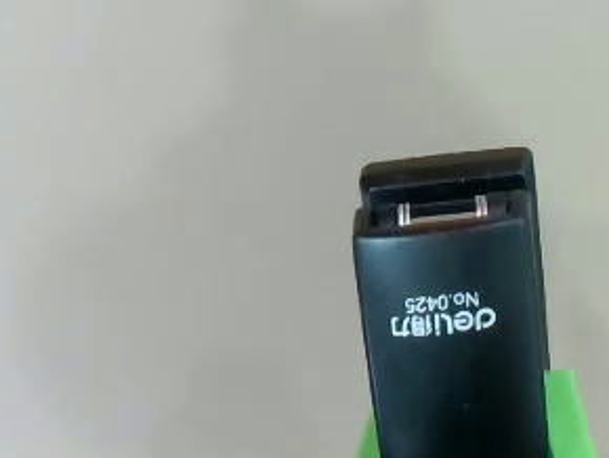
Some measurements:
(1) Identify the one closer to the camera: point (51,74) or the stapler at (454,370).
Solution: stapler at (454,370)
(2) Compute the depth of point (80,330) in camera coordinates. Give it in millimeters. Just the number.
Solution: 261
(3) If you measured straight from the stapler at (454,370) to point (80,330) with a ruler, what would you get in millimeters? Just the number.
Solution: 182
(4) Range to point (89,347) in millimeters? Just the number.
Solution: 263
